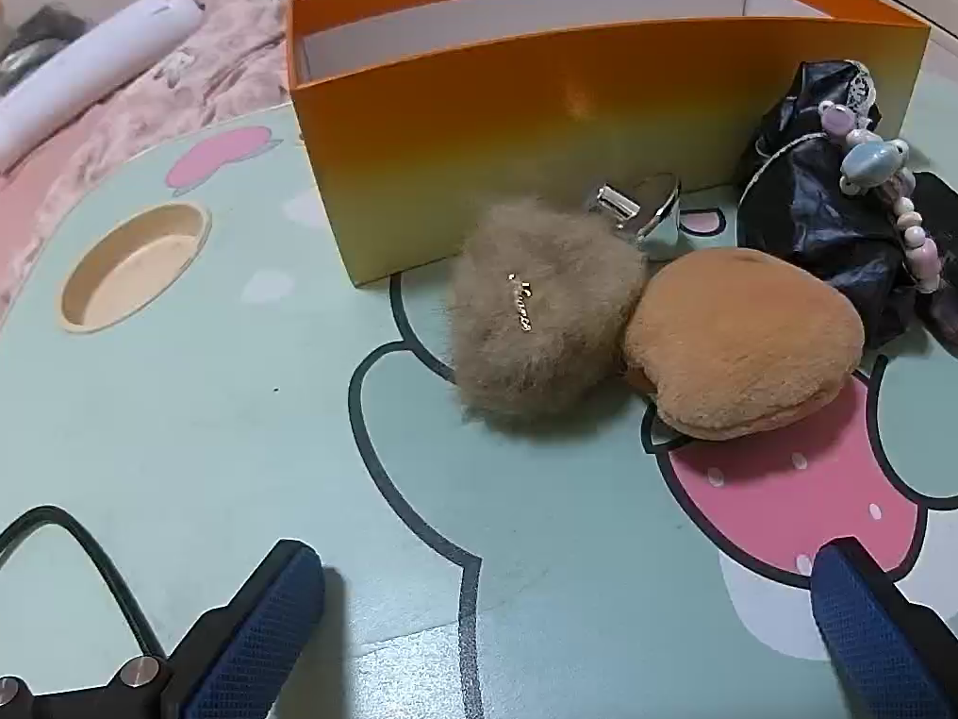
With respect to the picture, does the brown plush head down or up to reach the orange box at (605, 115)?
Options: down | up

up

is the brown plush less than 1.9cm across
Options: Yes | No

No

Going by the image alone, is the brown plush on the right or the left of the fluffy tan pompom?
Options: right | left

right

Where the orange box at (605, 115) currently is, that's where the black pouch at (822, 209) should go; what's the move in the camera's left/right, up/down and forward/back directions?
Options: left by 5cm, then up by 3cm, then forward by 2cm | right by 5cm, then down by 3cm, then forward by 2cm | right by 5cm, then up by 3cm, then forward by 2cm | left by 5cm, then down by 3cm, then forward by 2cm

left by 5cm, then up by 3cm, then forward by 2cm

To get the orange box at (605, 115) onto the fluffy tan pompom, is the required image direction down or up?
Options: up | down

down

